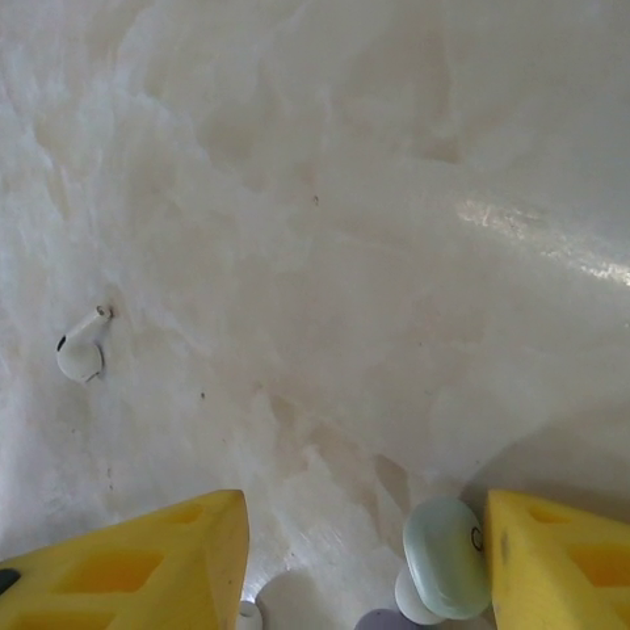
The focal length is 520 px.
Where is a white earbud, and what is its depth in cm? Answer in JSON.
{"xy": [80, 356], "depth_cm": 19.6}
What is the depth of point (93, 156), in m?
0.193
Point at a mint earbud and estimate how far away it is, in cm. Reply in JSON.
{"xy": [444, 558], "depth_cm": 9.2}
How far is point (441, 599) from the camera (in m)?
0.091
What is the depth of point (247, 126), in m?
0.136
